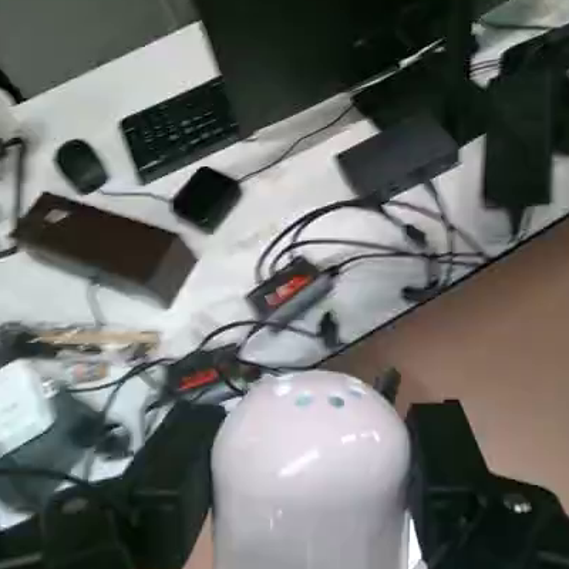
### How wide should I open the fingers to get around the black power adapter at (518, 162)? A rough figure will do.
Probably around 9 centimetres.

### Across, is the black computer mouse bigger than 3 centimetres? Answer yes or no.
yes

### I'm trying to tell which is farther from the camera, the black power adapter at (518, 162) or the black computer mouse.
The black computer mouse is the more distant one.

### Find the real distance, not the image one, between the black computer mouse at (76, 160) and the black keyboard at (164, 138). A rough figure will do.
The distance is about 13 centimetres.

